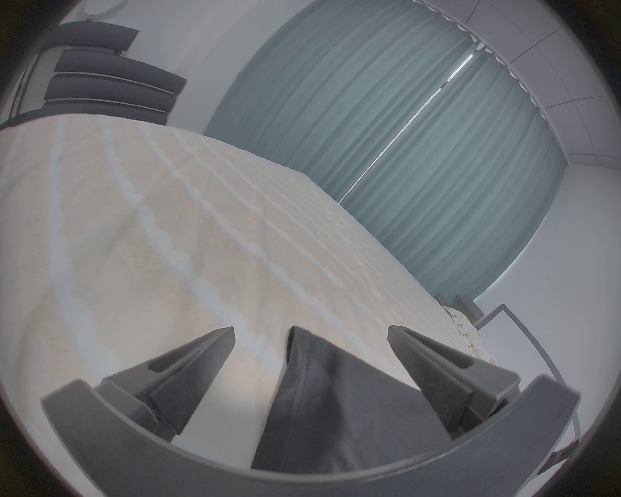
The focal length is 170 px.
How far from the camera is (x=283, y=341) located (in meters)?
0.119

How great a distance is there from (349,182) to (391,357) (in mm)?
1277

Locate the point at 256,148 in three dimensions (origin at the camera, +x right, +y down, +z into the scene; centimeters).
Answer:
(-48.2, -91.3, 134.9)

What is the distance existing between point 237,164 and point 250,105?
149.8cm

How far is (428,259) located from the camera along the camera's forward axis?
1.297m

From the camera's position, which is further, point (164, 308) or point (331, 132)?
point (331, 132)

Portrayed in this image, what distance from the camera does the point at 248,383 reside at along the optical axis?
0.263ft

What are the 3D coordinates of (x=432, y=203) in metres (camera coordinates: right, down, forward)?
(0.997, -0.366, 1.146)

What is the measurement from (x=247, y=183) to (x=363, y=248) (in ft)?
1.349

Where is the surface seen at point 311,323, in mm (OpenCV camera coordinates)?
(2, 71, 152)

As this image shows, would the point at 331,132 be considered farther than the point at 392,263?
Yes

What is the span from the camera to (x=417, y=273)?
4.448 ft

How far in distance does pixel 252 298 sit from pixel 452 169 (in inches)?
63.95

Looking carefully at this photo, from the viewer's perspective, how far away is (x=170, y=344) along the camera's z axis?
0.067m

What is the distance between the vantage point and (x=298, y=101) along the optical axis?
3.697 ft

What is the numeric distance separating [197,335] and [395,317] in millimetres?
327

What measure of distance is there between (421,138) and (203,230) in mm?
1545

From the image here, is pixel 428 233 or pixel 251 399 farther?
pixel 428 233

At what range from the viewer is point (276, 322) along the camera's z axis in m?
0.129

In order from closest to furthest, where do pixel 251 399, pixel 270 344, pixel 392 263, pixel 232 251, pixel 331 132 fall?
pixel 251 399 < pixel 270 344 < pixel 232 251 < pixel 392 263 < pixel 331 132

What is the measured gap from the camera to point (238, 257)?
153mm

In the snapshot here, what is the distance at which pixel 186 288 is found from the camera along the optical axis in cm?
9.7

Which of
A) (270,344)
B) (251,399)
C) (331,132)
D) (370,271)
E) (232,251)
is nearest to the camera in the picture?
(251,399)
